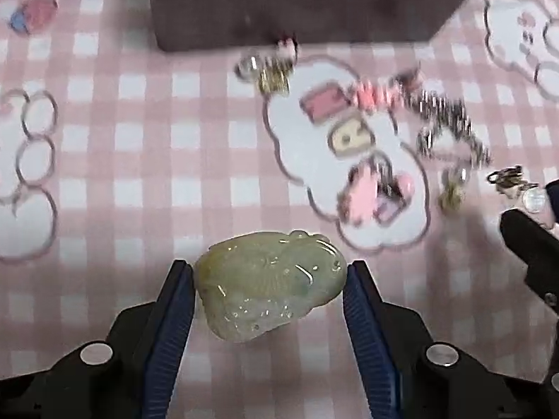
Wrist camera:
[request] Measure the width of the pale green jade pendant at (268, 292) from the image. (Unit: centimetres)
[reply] Approximately 2.7 cm.
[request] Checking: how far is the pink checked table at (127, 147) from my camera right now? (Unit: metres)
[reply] Approximately 0.176 m.
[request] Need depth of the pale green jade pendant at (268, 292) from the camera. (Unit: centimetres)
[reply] Approximately 11.0 cm.
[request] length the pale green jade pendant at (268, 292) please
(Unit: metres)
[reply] Approximately 0.040 m.
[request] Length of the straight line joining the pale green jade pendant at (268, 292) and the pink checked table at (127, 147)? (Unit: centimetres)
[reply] Approximately 9.7 cm.
